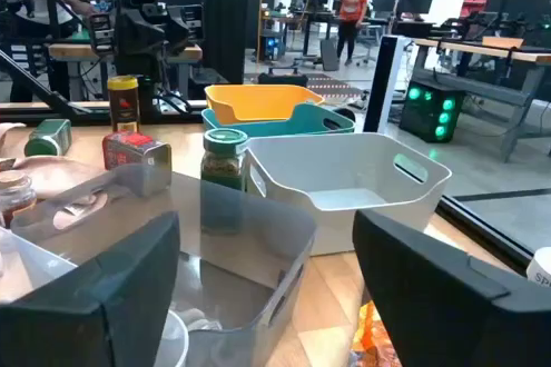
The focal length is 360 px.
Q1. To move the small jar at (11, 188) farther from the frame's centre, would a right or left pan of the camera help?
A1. right

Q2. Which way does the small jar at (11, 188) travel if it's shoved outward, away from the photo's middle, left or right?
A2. left

